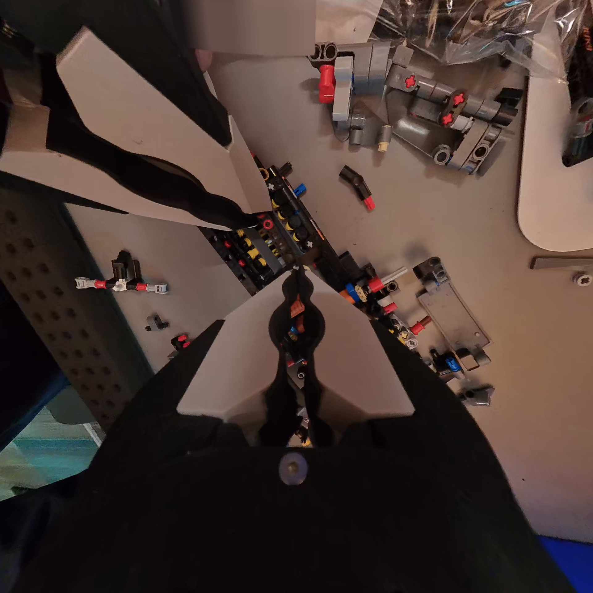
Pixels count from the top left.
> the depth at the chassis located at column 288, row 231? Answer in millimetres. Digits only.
159
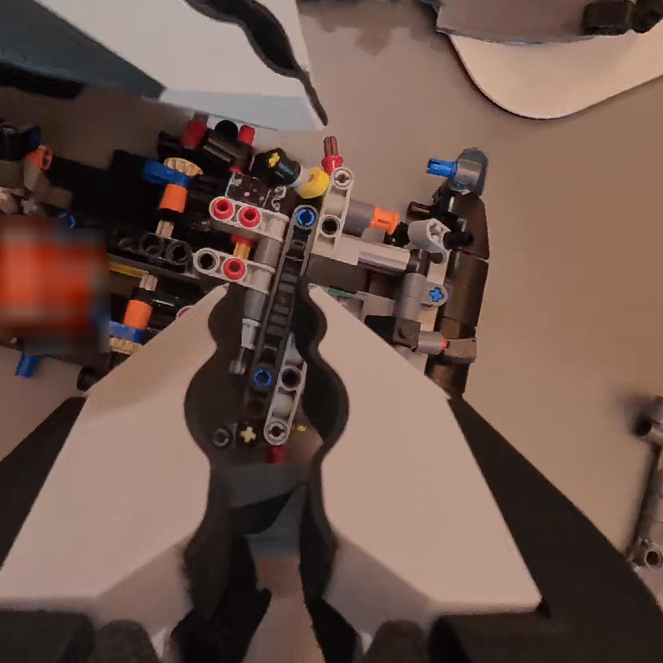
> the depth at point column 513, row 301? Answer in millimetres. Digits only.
205
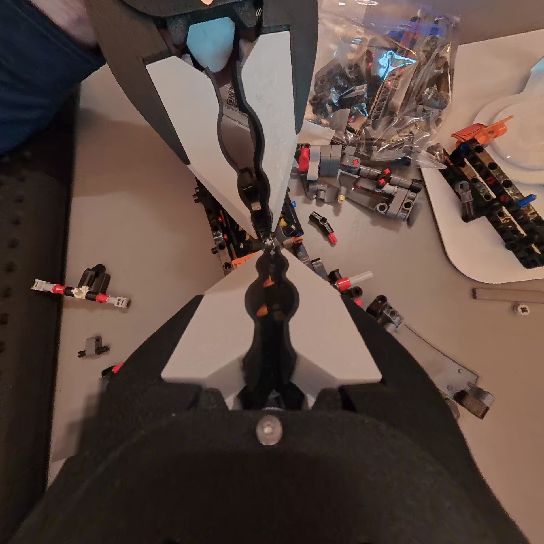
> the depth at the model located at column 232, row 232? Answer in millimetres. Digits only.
172
